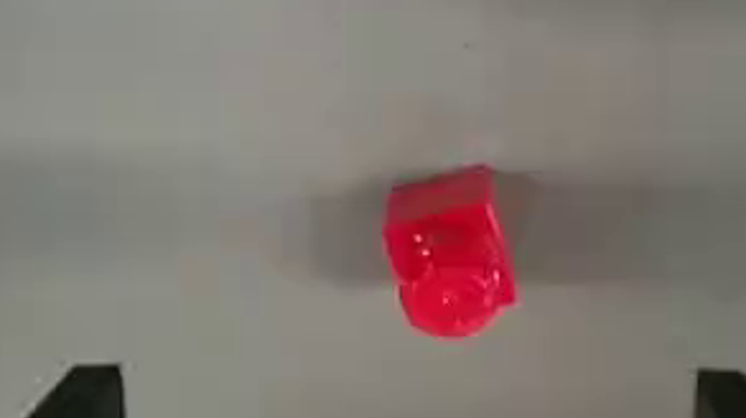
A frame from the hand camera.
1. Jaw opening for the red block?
32 millimeters.
